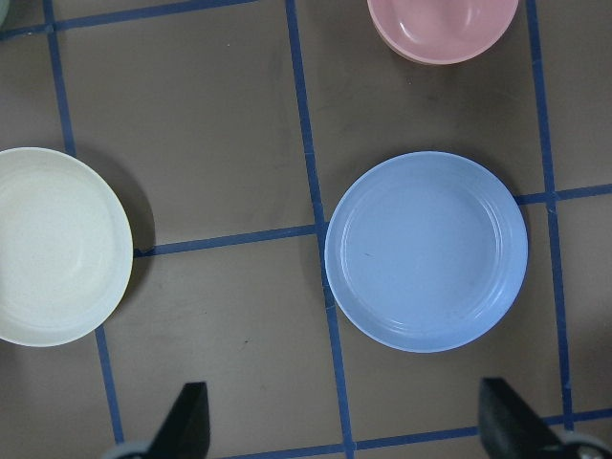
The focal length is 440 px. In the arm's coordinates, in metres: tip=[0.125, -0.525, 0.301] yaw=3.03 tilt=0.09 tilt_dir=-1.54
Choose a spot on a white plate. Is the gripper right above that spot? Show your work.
White plate: pixel (426, 244)
Where the gripper would land: (324, 278)
Gap right in the image ≈ 0.105 m
Gap up in the image ≈ 0.035 m
Image right, in the arm's axes = (cos(yaw), sin(yaw)) = (cos(3.03), sin(3.03)) = (-0.994, 0.111)
Image up, in the arm's axes = (-sin(yaw), cos(yaw)) = (-0.111, -0.994)
Move = gap right × image right + gap up × image up = 0.105 × (-0.994, 0.111) + 0.035 × (-0.111, -0.994) = (-0.108, -0.023) m
New position = tip + move = (0.125, -0.525) + (-0.108, -0.023) = (0.017, -0.548) m
Length of the move = √((-0.108)² + (-0.023)²) = 0.110 m
Lined up (within 0.02 m)? 0.110 ≥ 0.02, so no
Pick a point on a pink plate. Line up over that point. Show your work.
Pink plate: pixel (426, 31)
Where the gripper would land: (324, 278)
Gap right in the image ≈ 0.105 m
Gap up in the image ≈ 0.246 m
Image right, in the arm's axes = (cos(yaw), sin(yaw)) = (cos(3.03), sin(3.03)) = (-0.994, 0.111)
Image up, in the arm's axes = (-sin(yaw), cos(yaw)) = (-0.111, -0.994)
Move = gap right × image right + gap up × image up = 0.105 × (-0.994, 0.111) + 0.246 × (-0.111, -0.994) = (-0.132, -0.233) m
New position = tip + move = (0.125, -0.525) + (-0.132, -0.233) = (-0.007, -0.758) m
Length of the move = √((-0.132)² + (-0.233)²) = 0.268 m
Lined up to begin with (within 0.02 m)? 0.268 ≥ 0.02, so no
